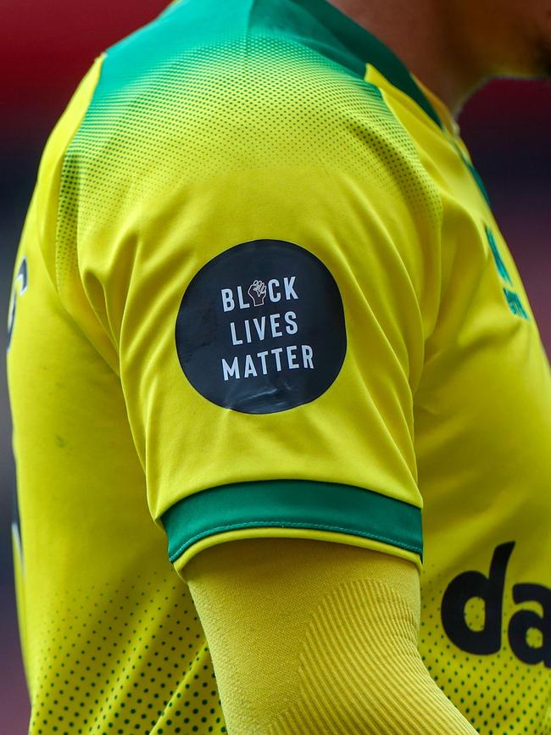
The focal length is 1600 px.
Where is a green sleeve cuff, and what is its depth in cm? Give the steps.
Location: (292, 513)
Edges: (164, 513), (419, 515)
Apparent size = sqrt((419 - 164)**2 + (515 - 513)**2) = 255 px
Actual size ~ 12.0 cm
Depth = focal length * actual size / apparent size = 1600 * 12.0 / 255 = 75.3 cm
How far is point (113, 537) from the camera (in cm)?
87.9
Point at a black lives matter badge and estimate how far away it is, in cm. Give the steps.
Location: (262, 328)
Edges: (218, 404), (306, 250)
Apparent size = sqrt((306 - 218)**2 + (404 - 250)**2) = 177 px
Actual size ~ 8.5 cm
Depth = focal length * actual size / apparent size = 1600 * 8.5 / 177 = 76.8 cm
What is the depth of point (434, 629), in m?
0.895
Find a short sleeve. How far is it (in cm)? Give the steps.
Location: (256, 296)
Edges: (201, 58), (315, 537)
Apparent size = sqrt((315 - 201)**2 + (537 - 58)**2) = 492 px
Actual size ~ 23.9 cm
Depth = focal length * actual size / apparent size = 1600 * 23.9 / 492 = 77.7 cm
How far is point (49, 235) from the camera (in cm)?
86.7
